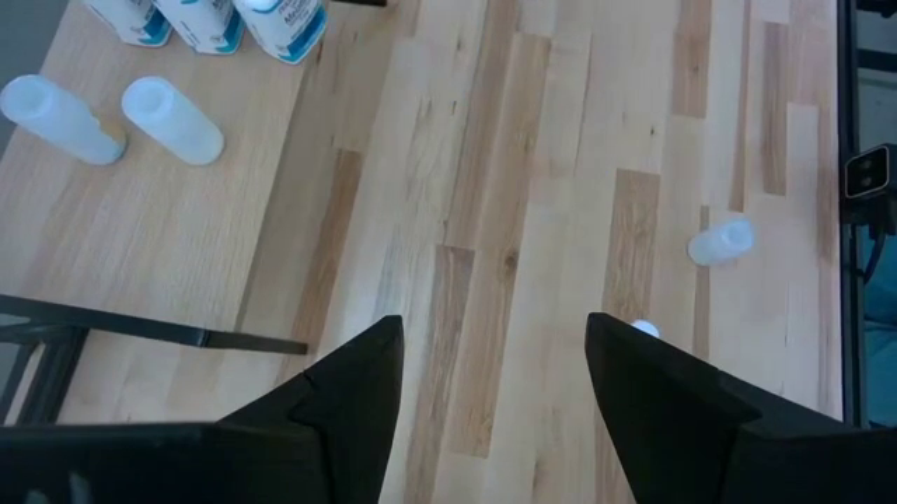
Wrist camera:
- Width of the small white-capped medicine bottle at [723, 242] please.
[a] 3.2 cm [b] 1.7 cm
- [a] 3.2 cm
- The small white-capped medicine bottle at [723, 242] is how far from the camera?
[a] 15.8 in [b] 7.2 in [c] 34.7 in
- [a] 15.8 in
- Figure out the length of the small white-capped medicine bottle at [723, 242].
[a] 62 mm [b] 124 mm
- [a] 62 mm
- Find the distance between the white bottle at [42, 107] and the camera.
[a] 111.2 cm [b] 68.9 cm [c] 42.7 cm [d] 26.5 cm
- [d] 26.5 cm
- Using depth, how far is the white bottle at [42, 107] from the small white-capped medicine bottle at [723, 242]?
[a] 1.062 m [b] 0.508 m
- [b] 0.508 m
